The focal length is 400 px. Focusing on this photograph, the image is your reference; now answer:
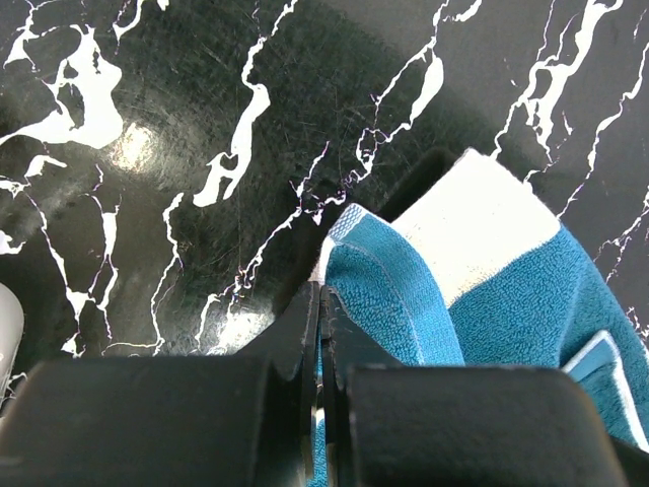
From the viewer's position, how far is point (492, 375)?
0.033 metres

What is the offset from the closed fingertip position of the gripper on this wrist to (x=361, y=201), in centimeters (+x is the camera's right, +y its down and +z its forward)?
(1.7, -3.9, 2.0)

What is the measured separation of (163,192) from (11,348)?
0.074 meters

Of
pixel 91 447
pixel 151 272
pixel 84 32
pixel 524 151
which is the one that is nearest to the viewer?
pixel 91 447

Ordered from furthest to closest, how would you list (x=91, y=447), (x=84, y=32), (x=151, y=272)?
1. (x=151, y=272)
2. (x=84, y=32)
3. (x=91, y=447)

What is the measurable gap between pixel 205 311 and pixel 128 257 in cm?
3.8

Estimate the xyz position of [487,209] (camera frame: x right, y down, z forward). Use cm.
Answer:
(6.6, -1.5, 16.0)

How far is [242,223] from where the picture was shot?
161 millimetres

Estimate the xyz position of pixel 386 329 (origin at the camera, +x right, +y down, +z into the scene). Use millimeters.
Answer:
(23, 31, 147)

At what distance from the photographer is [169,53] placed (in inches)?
5.50

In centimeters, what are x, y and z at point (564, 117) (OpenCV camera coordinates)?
(11.0, -6.0, 18.0)

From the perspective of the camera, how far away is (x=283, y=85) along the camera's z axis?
5.94 inches

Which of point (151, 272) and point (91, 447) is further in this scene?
point (151, 272)

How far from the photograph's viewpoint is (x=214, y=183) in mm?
155

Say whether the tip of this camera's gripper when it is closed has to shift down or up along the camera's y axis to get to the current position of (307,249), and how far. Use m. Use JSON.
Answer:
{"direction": "up", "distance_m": 0.019}

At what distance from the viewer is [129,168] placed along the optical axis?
0.481 ft

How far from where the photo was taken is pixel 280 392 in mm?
42

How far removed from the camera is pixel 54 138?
0.455 feet

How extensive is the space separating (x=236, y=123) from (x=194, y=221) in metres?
0.042

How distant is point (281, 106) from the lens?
0.153m

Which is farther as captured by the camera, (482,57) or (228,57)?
(482,57)

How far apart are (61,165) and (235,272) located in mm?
74

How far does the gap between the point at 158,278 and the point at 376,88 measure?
0.117 m

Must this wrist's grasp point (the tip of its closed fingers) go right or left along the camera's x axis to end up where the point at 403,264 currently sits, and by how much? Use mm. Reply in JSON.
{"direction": "right", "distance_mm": 31}

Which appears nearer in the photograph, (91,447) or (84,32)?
(91,447)

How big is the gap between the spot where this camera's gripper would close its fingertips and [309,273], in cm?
2.5

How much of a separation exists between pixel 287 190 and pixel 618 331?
0.173 metres
